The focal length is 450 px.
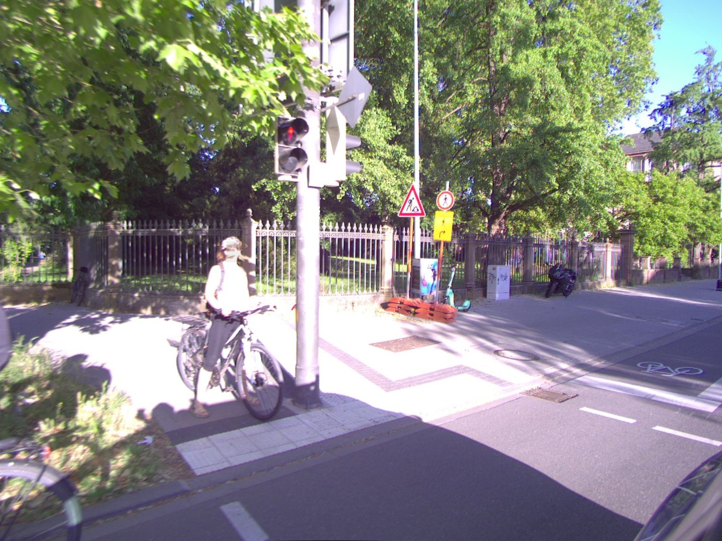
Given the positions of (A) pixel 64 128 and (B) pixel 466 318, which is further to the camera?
(B) pixel 466 318

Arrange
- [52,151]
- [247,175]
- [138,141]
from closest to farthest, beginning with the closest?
[52,151] → [138,141] → [247,175]

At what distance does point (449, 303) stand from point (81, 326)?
7724 mm

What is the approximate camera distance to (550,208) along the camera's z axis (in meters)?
22.1

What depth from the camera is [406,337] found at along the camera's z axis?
8229 millimetres

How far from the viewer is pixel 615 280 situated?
21584 mm

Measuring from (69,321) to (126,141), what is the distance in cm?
567

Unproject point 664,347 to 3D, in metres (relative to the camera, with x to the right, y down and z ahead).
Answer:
(5.49, 1.35, 8.56)

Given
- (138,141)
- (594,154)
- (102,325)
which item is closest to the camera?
(138,141)

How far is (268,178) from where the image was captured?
12.0 meters

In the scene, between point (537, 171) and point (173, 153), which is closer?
point (173, 153)

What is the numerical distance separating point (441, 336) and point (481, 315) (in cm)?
281

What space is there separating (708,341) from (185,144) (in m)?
10.1

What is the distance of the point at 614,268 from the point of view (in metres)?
23.7

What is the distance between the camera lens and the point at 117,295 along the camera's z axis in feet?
34.4

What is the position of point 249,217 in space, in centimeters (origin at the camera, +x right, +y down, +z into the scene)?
(-728, -334, 2869)

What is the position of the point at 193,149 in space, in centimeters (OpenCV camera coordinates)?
(-173, -120, 450)

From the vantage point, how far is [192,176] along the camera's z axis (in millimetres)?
5108

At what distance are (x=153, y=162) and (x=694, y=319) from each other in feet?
65.7

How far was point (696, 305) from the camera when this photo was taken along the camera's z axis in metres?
15.5

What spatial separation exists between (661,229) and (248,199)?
21673mm

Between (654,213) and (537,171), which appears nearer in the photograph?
(537,171)

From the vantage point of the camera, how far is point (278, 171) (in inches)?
169
